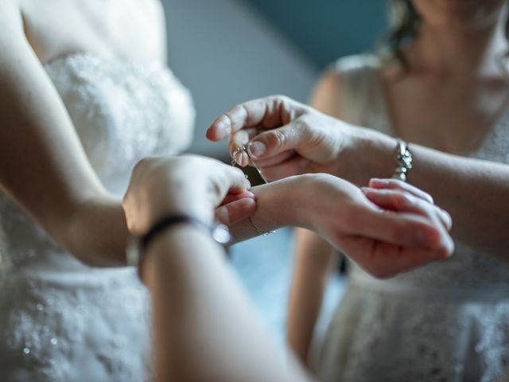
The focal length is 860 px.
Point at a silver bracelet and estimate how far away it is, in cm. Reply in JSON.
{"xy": [402, 161], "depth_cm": 79.4}
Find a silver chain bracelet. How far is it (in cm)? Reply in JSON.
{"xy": [262, 177], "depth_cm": 74.9}
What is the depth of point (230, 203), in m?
0.67
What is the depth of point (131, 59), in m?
0.93
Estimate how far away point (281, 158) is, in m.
0.77
